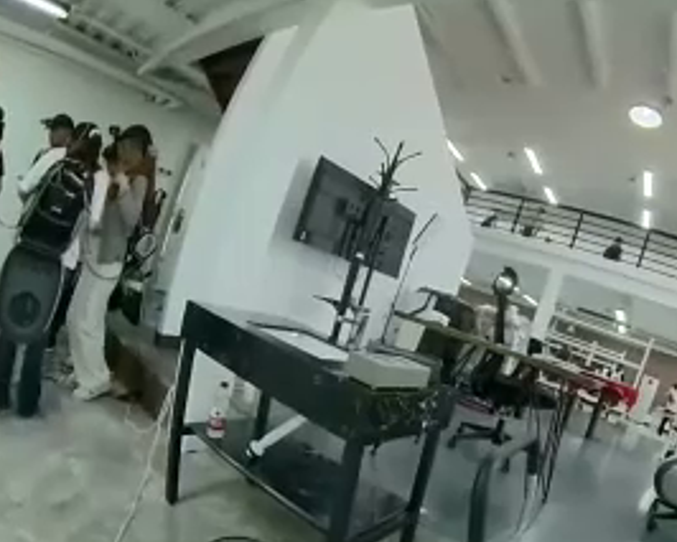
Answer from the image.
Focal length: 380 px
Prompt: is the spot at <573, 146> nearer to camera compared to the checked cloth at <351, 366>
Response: There isn't a checked cloth in this view.

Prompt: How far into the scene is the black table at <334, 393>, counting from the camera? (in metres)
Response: Somewhere near 1.01 m.

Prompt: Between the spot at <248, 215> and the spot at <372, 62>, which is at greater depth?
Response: The spot at <372, 62> is farther.

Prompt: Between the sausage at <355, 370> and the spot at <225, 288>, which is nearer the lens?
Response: I can't see the sausage here.

